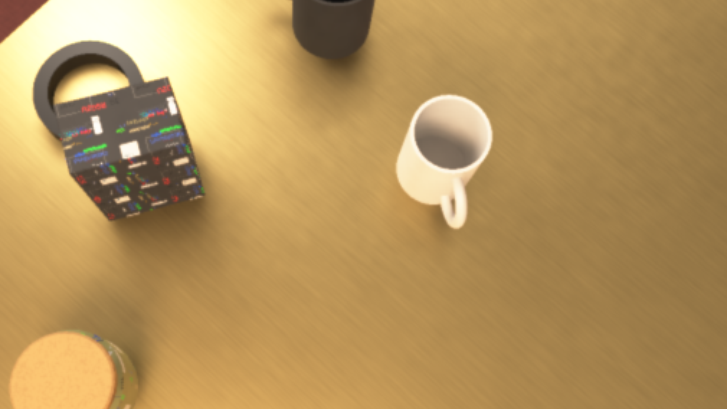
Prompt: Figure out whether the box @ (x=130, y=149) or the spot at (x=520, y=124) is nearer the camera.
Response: Of the spot at (x=520, y=124) and the box @ (x=130, y=149), nearest the camera position is the box @ (x=130, y=149).

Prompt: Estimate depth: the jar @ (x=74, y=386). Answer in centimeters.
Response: The distance from the camera to the jar @ (x=74, y=386) is 70.0 cm.

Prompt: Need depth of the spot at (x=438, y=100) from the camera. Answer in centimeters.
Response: The depth of the spot at (x=438, y=100) is 77.5 cm.

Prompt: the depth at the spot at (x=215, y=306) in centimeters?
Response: Seen from the camera, the spot at (x=215, y=306) lies at a depth of 82.1 cm.

